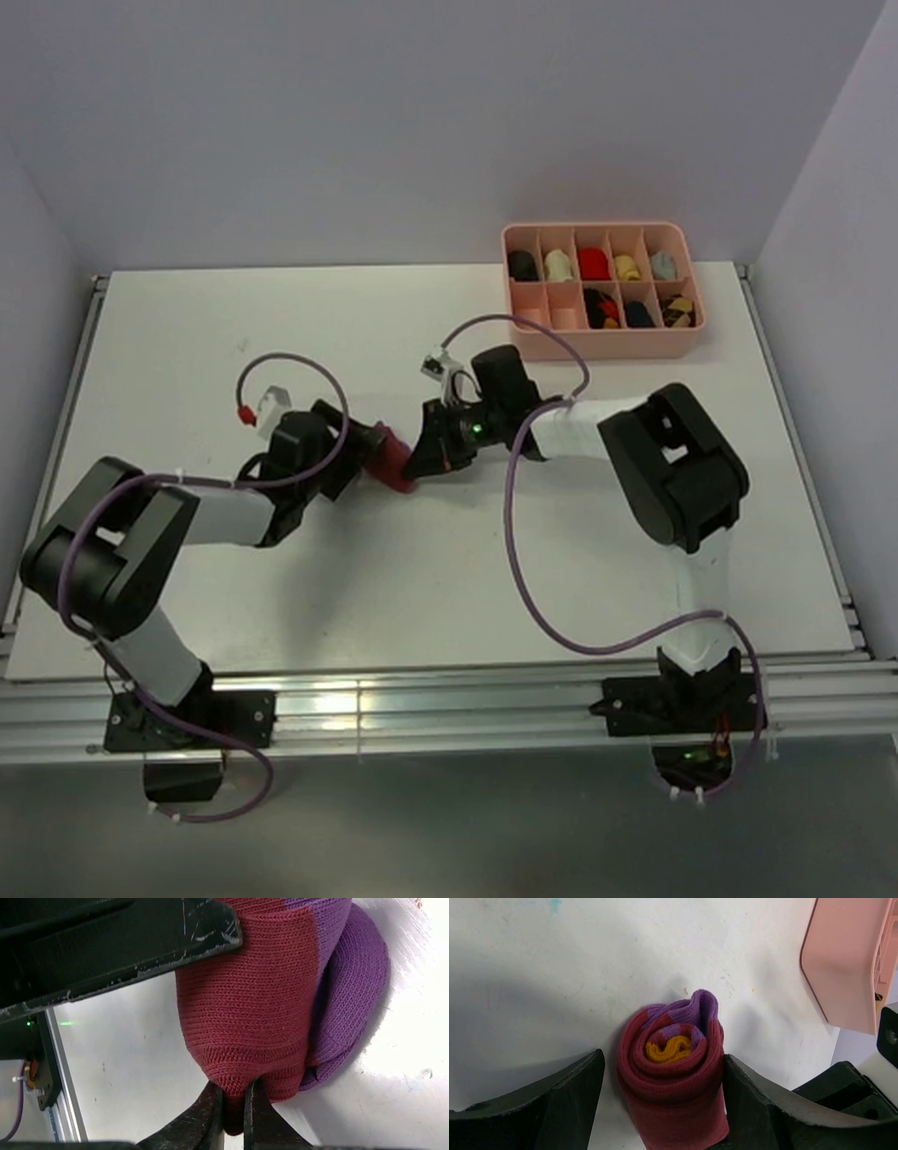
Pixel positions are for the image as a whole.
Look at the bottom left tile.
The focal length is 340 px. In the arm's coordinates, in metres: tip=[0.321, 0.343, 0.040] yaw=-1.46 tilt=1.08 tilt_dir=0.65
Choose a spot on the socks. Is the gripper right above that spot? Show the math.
Socks: at (260, 1009)
Where the gripper would land: (276, 1077)
Gap right in the image ≈ 0.028 m, ignoring height (the point only appears left of the landing spot because of the viewpoint)
Gap up in the image ≈ 0.030 m
Image right, in the arm's axes = (cos(yaw), sin(yaw)) = (cos(-1.46), sin(-1.46)) = (0.111, -0.994)
Image up, in the arm's axes = (-sin(yaw), cos(yaw)) = (0.994, 0.111)
Move = gap right × image right + gap up × image up = 0.028 × (0.111, -0.994) + 0.030 × (0.994, 0.111) = (0.033, -0.025) m
Target = tip + move = (0.321, 0.343) + (0.033, -0.025) = (0.354, 0.318) m
Distance to move = √(0.033² + (-0.025)²) = 0.041 m
Lined up (within 0.02 m)? 0.041 ≥ 0.02, so no
